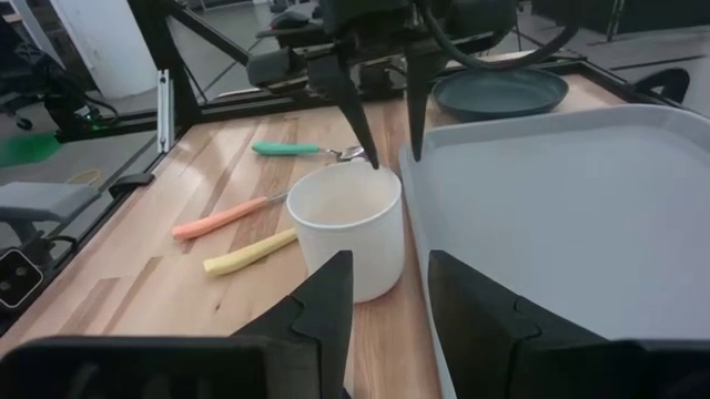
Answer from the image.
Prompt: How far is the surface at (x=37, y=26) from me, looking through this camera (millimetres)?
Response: around 3194 millimetres

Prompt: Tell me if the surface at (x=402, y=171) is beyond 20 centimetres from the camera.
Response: yep

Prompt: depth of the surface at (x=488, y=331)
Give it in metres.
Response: around 0.07 metres

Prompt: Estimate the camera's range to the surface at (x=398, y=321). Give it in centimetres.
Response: around 28 centimetres

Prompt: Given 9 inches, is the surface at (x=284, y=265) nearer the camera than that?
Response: nope

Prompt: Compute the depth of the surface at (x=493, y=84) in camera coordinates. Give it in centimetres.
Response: around 62 centimetres

